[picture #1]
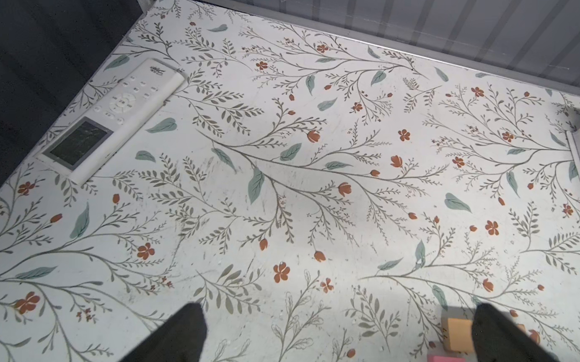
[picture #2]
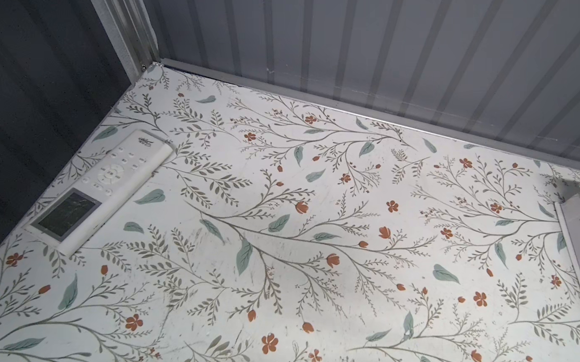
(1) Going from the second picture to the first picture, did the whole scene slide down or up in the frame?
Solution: Up
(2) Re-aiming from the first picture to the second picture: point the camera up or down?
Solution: Up
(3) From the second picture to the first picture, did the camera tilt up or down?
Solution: Down
